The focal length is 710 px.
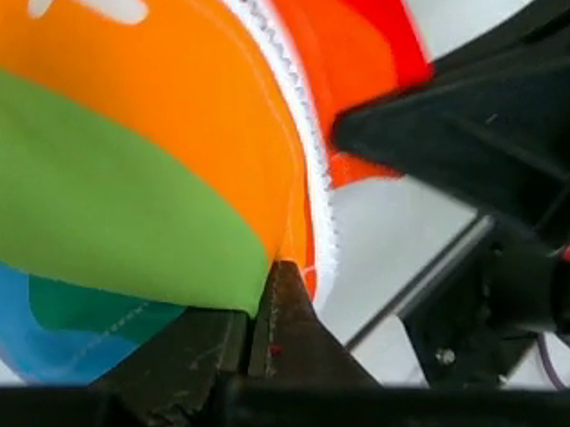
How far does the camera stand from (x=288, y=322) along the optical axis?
0.105m

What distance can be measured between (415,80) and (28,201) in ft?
0.460

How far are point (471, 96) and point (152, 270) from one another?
0.455 feet

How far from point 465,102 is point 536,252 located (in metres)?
0.298

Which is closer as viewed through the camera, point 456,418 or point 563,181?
point 456,418

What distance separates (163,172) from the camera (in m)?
0.131

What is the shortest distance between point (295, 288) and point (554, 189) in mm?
147

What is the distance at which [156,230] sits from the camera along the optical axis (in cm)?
12.5

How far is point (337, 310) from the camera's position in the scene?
43.8 centimetres

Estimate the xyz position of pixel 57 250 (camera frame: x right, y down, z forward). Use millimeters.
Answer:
(-40, 6, 125)

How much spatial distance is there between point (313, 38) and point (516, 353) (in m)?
0.407

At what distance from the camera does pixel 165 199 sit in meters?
0.128

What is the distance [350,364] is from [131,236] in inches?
2.02

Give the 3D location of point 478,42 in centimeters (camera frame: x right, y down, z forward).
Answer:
(6.5, -5.7, 23.5)

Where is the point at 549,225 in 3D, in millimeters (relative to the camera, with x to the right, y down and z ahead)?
(90, 4, 241)

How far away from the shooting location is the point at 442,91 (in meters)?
0.223

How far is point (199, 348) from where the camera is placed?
9.5 centimetres

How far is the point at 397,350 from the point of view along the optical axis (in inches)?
18.39

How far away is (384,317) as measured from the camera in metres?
0.466
